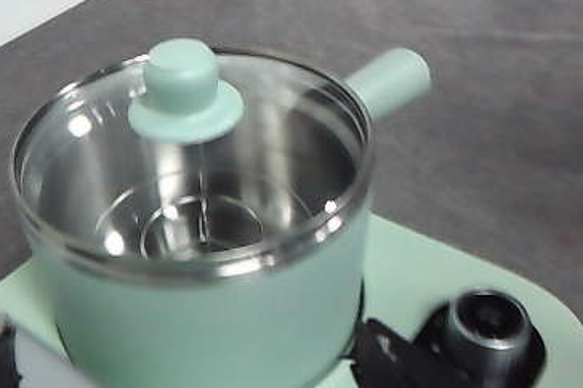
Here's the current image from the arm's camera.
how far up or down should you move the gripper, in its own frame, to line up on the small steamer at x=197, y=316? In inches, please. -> Move 3.0 inches down.
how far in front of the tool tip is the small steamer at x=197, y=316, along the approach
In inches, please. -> Looks like 5.1 inches.
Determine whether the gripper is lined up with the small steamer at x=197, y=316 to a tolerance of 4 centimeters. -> No.
